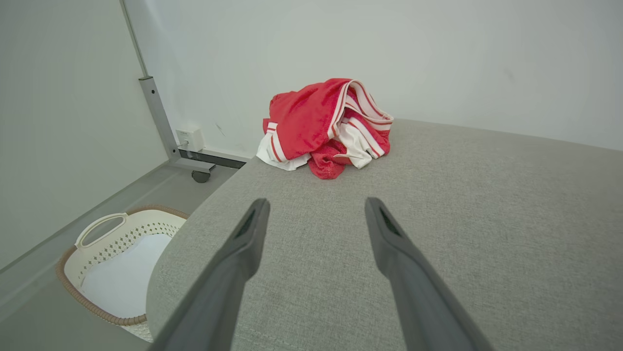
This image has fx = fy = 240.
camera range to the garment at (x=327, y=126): 12.8 in
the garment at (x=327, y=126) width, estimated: 5.7 in
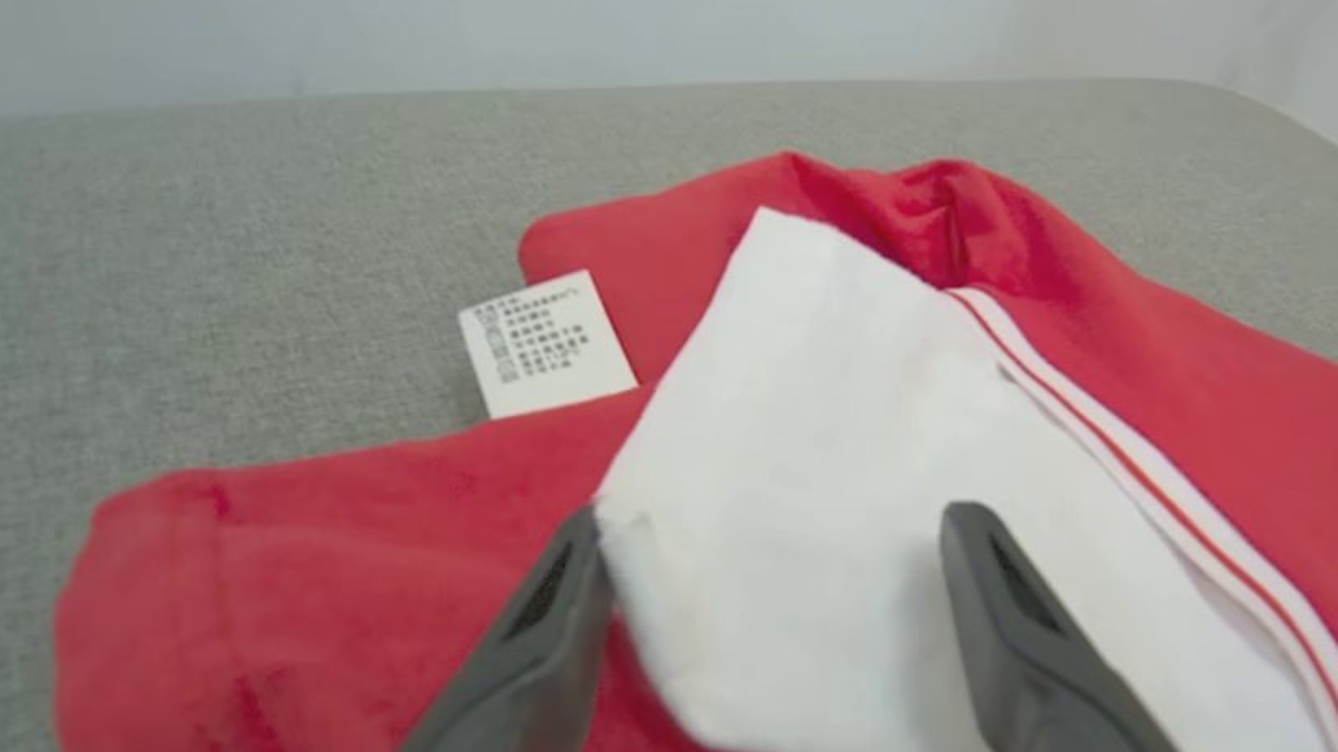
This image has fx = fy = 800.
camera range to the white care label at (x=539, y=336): 5.9 in
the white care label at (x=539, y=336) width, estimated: 1.0 in
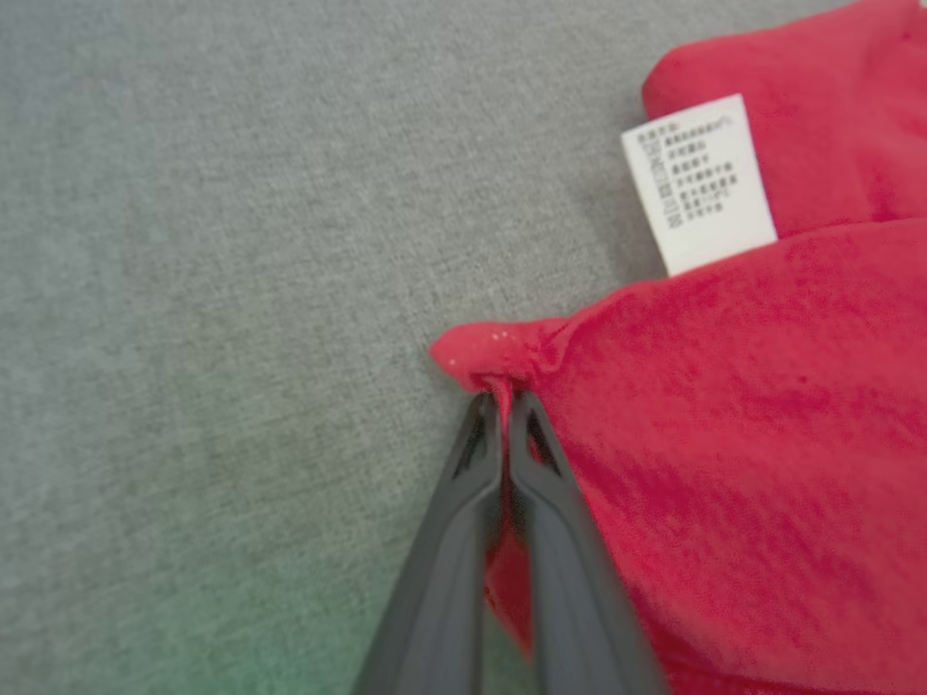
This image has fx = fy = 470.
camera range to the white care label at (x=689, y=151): 4.2 in
